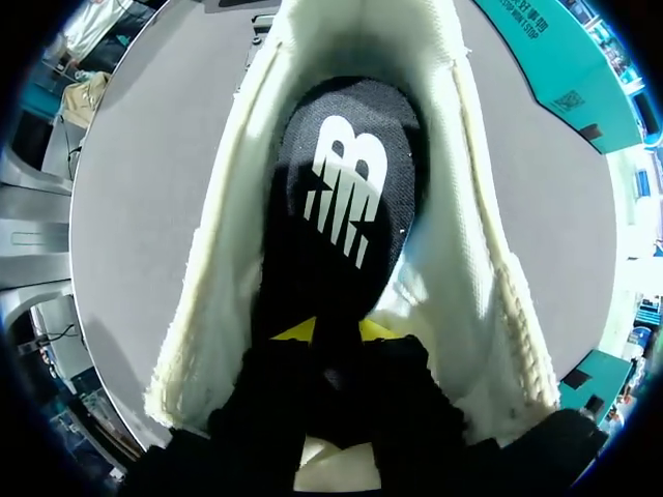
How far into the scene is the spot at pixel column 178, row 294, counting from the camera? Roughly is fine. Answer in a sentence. The picture puts the spot at pixel column 178, row 294 at a depth of 13 centimetres.
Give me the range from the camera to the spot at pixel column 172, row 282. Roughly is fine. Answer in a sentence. Measured from the camera, the spot at pixel column 172, row 282 is 13 centimetres away.
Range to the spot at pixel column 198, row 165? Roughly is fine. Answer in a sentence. The camera's distance to the spot at pixel column 198, row 165 comes out to 13 centimetres.
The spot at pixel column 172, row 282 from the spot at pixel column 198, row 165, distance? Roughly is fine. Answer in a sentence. The spot at pixel column 172, row 282 and the spot at pixel column 198, row 165 are 9 centimetres apart.
